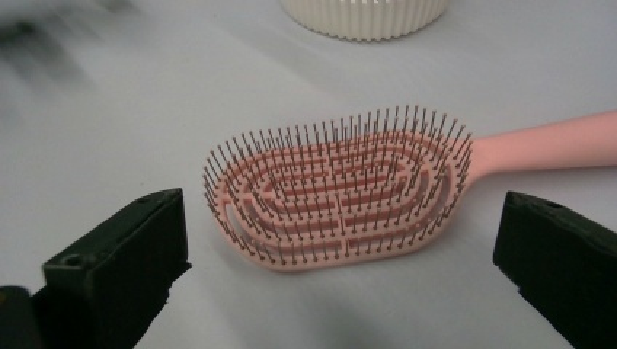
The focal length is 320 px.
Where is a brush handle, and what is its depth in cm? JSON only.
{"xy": [572, 143], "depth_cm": 14.5}
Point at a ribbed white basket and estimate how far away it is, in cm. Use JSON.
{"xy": [354, 19], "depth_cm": 22.3}
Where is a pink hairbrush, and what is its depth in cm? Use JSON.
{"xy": [335, 192], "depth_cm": 15.4}
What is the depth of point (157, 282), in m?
0.075
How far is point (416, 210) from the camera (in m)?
0.143
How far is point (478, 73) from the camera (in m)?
0.206
